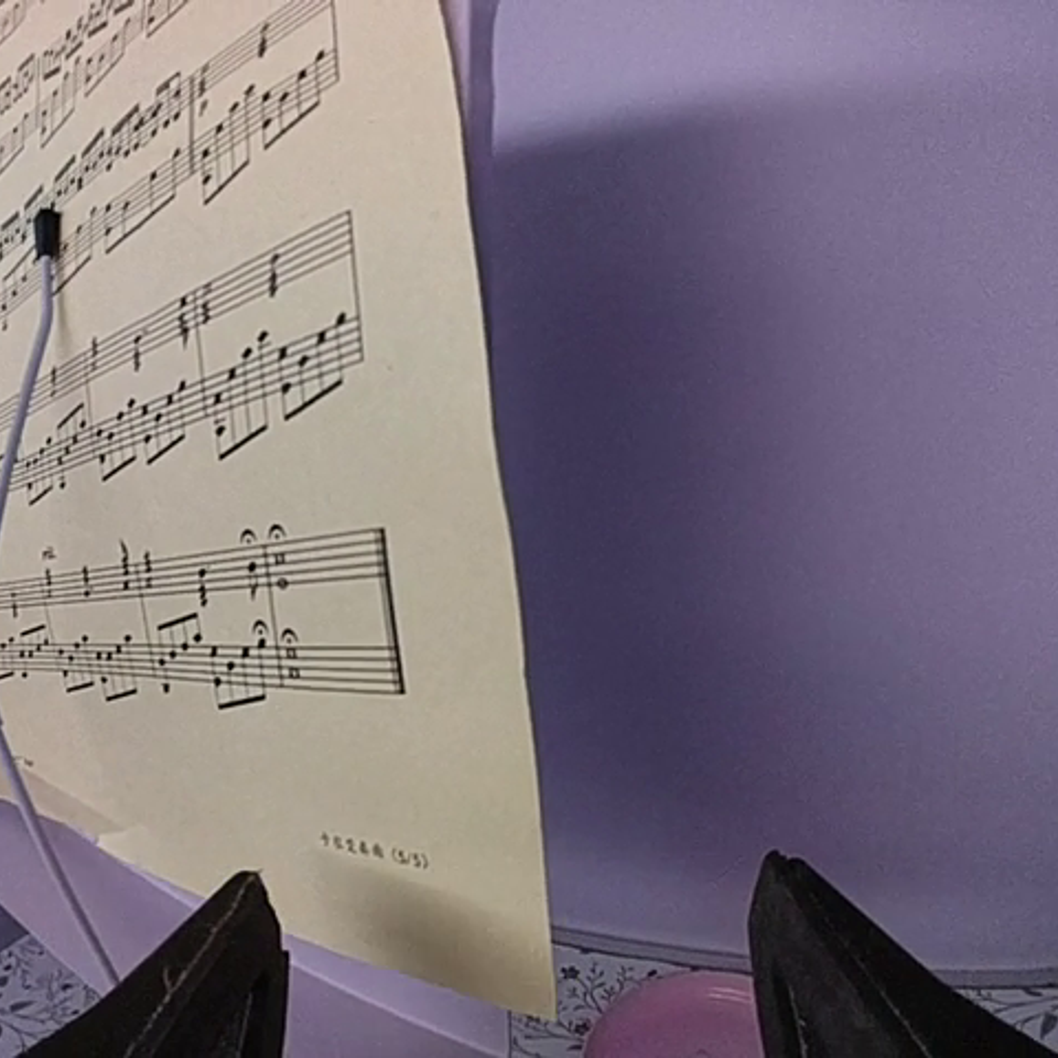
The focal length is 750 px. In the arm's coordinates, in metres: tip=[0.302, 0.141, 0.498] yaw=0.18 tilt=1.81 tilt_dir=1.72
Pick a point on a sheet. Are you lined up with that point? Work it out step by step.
Sheet: pixel (256, 660)
Where the gripper would land if it went straight down: (518, 908)
Gap right in the picture ≈ -0.038 m
Gap up in the picture ≈ 0.026 m
Picture right, in the arm's axes = (cos(yaw), sin(yaw)) = (cos(0.18), sin(0.18)) = (0.984, 0.179)
Picture up, in the arm's axes = (-sin(yaw), cos(yaw)) = (-0.179, 0.984)
Move = gap right * picture right + gap up * picture up = -0.038 * (0.984, 0.179) + 0.026 * (-0.179, 0.984) = (-0.042, 0.019) m
Goal = tip + move = (0.302, 0.141) + (-0.042, 0.019) = (0.260, 0.160) m
Length of the move = sqrt((-0.042)^2 + 0.019^2) = 0.046 m
Lined up (within 0.02 m)? 0.046 >= 0.02, so no
